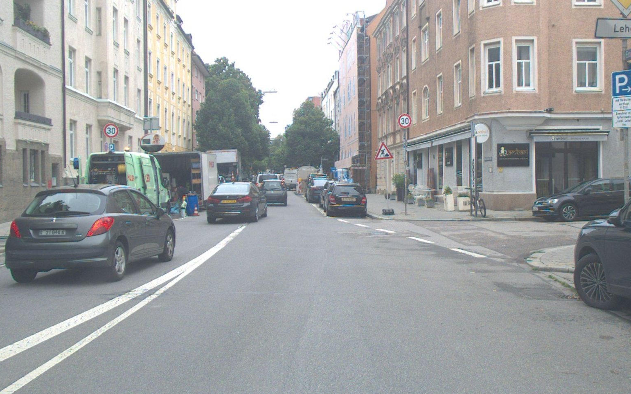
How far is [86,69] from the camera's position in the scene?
120 ft

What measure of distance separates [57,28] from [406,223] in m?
19.7

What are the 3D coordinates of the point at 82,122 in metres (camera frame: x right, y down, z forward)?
(-12.46, -3.79, 35.63)

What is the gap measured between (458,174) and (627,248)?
26.1 m

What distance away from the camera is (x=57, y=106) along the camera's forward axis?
31826 millimetres

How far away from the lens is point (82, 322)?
741cm

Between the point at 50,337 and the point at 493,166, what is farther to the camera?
the point at 493,166

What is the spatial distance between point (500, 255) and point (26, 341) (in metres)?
9.88

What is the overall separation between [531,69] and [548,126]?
7.86 ft

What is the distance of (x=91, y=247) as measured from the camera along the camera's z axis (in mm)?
9859

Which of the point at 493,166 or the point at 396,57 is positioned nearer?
the point at 493,166

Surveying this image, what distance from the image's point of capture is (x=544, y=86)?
26.9 meters

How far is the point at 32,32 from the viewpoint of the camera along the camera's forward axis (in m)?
28.1

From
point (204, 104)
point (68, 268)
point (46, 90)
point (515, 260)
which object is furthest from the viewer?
point (204, 104)

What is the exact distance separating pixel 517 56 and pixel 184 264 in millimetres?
19267

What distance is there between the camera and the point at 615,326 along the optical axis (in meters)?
7.15

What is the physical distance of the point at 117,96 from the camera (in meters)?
41.3

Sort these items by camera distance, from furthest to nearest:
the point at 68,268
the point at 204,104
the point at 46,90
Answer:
the point at 204,104 > the point at 46,90 > the point at 68,268

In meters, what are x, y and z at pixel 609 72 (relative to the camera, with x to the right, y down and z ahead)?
(12.41, -4.98, 27.38)

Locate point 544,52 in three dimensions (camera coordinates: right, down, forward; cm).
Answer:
(948, -571, 2699)

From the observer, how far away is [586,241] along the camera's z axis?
8.47 meters

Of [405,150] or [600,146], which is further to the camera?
[405,150]

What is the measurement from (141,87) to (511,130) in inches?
1259
